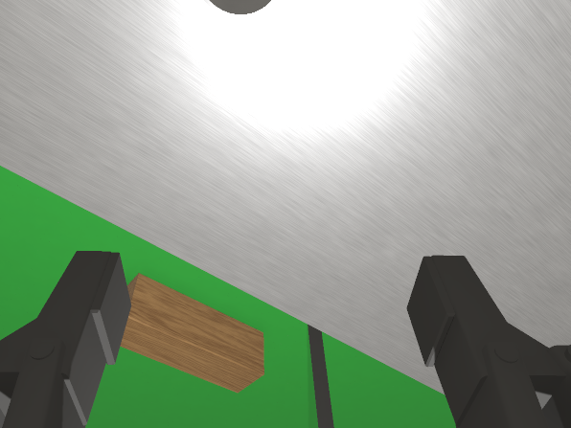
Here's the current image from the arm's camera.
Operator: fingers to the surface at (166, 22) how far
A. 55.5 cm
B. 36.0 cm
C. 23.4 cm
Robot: B
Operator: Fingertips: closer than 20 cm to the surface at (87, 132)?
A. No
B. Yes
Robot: A
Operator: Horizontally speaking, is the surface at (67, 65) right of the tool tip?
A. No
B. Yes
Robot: A
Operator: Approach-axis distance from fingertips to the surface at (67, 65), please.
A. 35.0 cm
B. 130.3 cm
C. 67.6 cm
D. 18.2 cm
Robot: A
